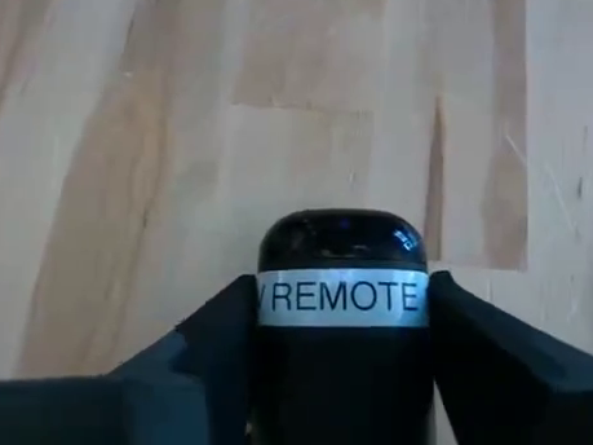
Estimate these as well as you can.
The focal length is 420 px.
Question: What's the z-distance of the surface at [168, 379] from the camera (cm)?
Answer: About 5.9 centimeters.

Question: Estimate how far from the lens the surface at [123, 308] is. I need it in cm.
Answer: About 10.1 centimeters.

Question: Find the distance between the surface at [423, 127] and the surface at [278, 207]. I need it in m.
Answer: About 0.041 meters, straight-line.

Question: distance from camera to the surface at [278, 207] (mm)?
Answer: It's about 103 millimeters away.

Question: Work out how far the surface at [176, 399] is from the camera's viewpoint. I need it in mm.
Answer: Estimated at 54 millimeters.

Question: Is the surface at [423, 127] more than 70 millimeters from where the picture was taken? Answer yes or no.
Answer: Yes.

